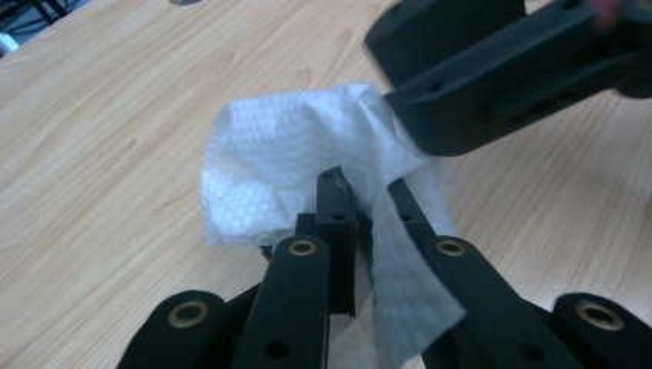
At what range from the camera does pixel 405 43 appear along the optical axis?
0.094m

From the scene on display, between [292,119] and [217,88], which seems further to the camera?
[217,88]

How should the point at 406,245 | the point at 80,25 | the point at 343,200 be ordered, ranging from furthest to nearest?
1. the point at 80,25
2. the point at 343,200
3. the point at 406,245

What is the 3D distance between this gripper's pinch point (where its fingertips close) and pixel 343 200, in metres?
0.029

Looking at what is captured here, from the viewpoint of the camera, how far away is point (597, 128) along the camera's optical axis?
0.188m

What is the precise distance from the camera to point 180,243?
0.617 ft

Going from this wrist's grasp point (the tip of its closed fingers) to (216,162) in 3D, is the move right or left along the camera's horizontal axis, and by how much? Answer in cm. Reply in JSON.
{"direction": "left", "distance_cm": 4.6}

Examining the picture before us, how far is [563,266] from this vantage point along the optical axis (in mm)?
157

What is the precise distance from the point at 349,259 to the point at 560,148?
169 mm

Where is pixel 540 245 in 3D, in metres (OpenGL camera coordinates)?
(0.105, -0.030, -0.163)

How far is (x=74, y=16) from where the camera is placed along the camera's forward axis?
31.4cm

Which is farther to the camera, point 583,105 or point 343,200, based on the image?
point 583,105

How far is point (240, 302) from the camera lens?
67 millimetres

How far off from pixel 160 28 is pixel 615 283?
1.167ft

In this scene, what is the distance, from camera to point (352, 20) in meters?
0.258

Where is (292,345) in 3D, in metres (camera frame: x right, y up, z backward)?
(-0.005, -0.023, -0.049)

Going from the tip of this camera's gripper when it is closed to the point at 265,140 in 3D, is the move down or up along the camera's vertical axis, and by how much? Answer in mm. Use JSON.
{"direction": "up", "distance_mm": 21}

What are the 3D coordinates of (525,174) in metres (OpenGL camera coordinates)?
(0.109, 0.006, -0.181)

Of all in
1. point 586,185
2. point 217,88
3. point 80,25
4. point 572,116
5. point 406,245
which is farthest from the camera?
point 80,25

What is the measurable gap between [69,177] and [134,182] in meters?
0.050

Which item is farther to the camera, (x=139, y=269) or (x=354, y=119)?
(x=139, y=269)

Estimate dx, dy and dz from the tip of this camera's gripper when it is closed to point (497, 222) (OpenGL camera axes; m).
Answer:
(0.079, -0.012, -0.057)

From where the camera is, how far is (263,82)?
0.786 feet

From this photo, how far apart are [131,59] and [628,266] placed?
0.352 m

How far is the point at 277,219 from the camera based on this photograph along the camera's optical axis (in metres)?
0.111

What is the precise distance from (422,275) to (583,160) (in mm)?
175

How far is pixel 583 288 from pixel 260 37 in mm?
261
